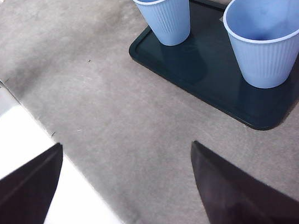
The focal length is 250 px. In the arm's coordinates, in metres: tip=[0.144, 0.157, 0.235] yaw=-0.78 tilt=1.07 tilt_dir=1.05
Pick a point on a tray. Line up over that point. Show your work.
Tray: pixel (204, 74)
Spot straight below the gripper: (207, 222)
Offset right in the picture ≈ 0.036 m
Offset up in the picture ≈ 0.194 m
Picture right, in the arm's axes = (cos(yaw), sin(yaw)) = (cos(-0.78), sin(-0.78)) = (0.711, -0.703)
Picture up, in the arm's axes = (-sin(yaw), cos(yaw)) = (0.703, 0.711)
Move = offset right × picture right + offset up × picture up = 0.036 × (0.711, -0.703) + 0.194 × (0.703, 0.711) = (0.162, 0.113) m
Target = tip + move = (0.144, 0.157) + (0.162, 0.113) = (0.306, 0.270) m
Length of the move = √(0.162² + 0.113²) = 0.198 m
Lined up already (within 0.02 m)? 0.198 ≥ 0.02, so no
